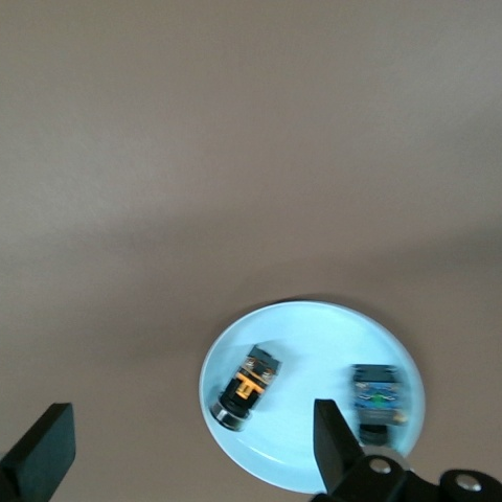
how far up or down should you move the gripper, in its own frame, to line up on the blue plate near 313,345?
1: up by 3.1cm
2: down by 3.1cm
2
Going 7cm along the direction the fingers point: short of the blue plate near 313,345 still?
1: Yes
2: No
1
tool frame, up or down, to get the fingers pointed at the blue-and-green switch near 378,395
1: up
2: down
2
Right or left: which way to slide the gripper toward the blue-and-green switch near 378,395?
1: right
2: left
1
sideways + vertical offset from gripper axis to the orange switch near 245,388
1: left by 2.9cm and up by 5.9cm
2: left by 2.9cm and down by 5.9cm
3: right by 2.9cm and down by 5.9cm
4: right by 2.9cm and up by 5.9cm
3
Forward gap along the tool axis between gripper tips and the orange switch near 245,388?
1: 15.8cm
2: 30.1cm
1
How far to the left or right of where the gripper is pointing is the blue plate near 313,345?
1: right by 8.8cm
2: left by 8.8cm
1
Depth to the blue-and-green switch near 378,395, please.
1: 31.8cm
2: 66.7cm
1
